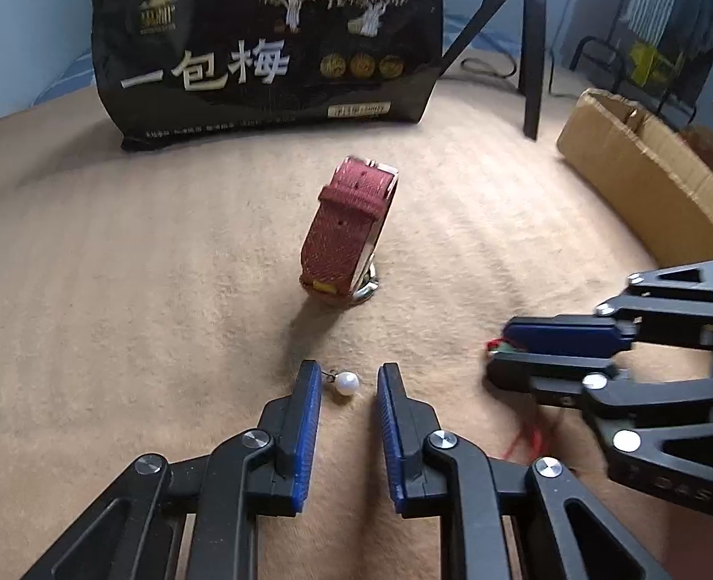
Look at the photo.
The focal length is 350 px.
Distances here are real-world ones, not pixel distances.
Point <384, 293> and point <440, 45> are 0.187 meters apart.
Relative to the camera, point <122, 291> sits at a depth of 0.135 meters.
From the lens, point <573, 173> is about 0.242 meters away.
From where the picture was taken, point <541, 200> is about 0.210 meters away.
